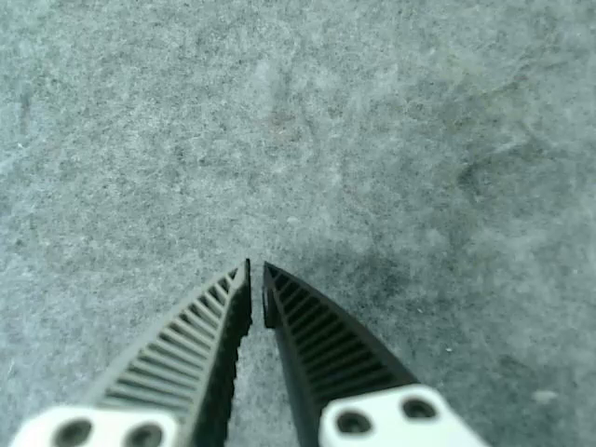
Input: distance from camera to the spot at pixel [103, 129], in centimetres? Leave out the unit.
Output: 17.1
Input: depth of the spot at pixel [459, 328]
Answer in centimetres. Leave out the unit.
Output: 14.8
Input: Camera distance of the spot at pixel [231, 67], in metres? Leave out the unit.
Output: 0.173
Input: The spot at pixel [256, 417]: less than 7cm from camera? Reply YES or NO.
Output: NO.
